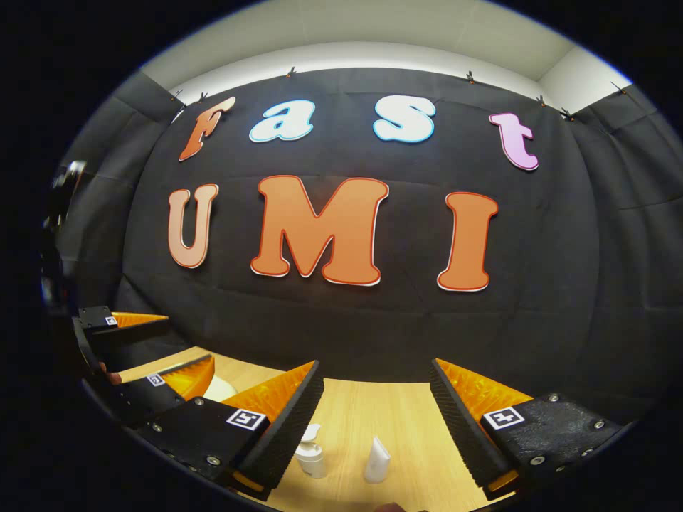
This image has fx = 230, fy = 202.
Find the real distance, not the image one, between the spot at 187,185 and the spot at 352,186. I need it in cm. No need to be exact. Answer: 60 cm
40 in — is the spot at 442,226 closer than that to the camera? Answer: Yes
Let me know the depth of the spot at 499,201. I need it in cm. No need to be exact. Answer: 51 cm
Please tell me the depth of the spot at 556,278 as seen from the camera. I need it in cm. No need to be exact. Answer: 47 cm
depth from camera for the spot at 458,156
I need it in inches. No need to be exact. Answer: 21 in
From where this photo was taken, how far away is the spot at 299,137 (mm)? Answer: 596 mm
